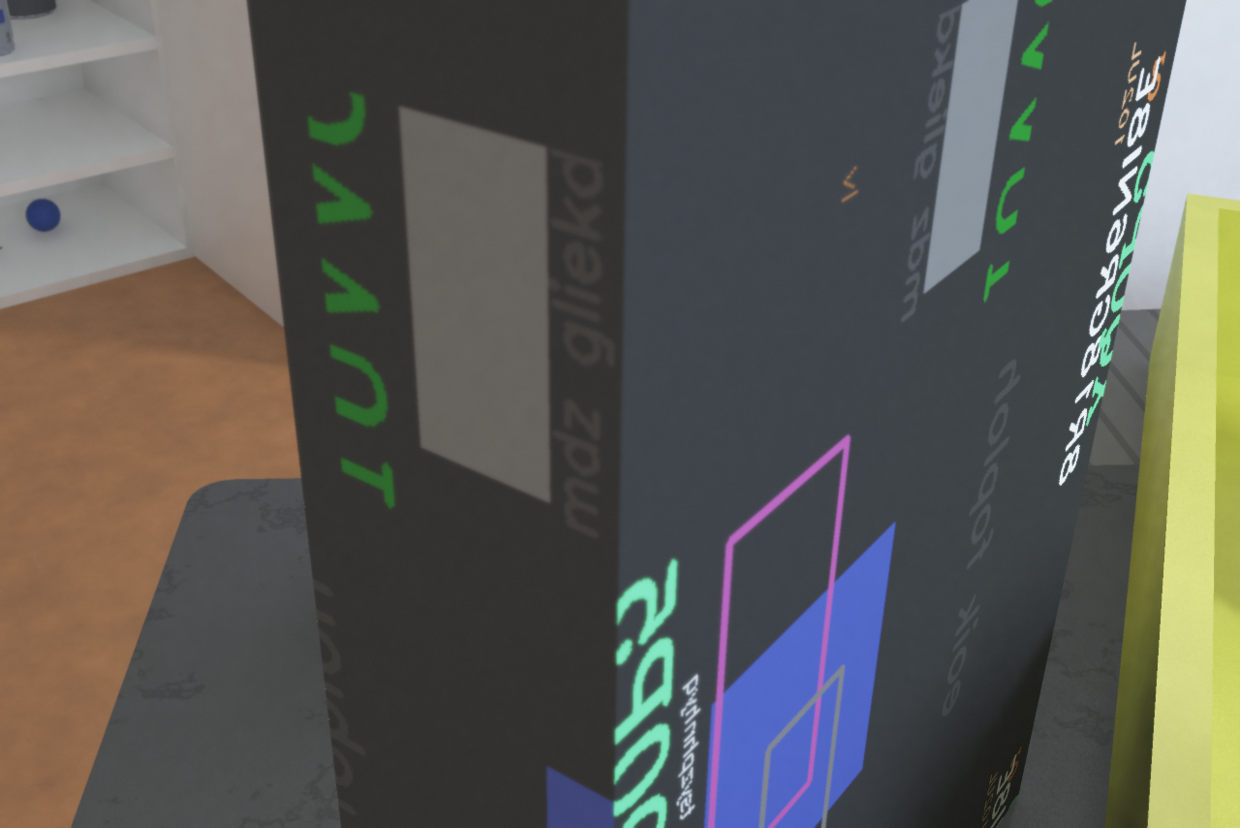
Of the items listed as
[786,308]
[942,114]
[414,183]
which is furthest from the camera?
[942,114]

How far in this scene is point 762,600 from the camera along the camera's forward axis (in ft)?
0.689

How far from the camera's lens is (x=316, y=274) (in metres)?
0.182

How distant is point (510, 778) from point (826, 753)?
0.074m

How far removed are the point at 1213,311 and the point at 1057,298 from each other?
24.3cm

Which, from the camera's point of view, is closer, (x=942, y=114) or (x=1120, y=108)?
(x=942, y=114)

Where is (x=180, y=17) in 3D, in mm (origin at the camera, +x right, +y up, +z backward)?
(-575, 518, -1916)

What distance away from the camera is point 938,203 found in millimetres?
217

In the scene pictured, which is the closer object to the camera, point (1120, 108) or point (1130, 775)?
point (1120, 108)

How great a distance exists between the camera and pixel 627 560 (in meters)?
0.172

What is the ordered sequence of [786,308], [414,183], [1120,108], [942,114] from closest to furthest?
[414,183]
[786,308]
[942,114]
[1120,108]

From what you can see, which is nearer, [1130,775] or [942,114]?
[942,114]

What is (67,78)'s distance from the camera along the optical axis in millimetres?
2248

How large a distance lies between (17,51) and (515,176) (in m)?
1.976

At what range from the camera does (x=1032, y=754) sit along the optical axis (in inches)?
16.47

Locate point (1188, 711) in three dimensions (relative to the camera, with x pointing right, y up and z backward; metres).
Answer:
(0.126, -0.066, -0.325)

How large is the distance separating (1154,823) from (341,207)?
0.215m

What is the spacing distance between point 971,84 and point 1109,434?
0.394 m

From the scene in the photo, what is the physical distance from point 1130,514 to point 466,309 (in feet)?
1.349

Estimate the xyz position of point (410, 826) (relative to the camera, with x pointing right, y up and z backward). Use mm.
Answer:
(-32, -63, -224)

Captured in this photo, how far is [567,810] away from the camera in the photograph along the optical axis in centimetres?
19.7

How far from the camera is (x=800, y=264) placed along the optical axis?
18.6cm

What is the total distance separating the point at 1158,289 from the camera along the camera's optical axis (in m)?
0.888
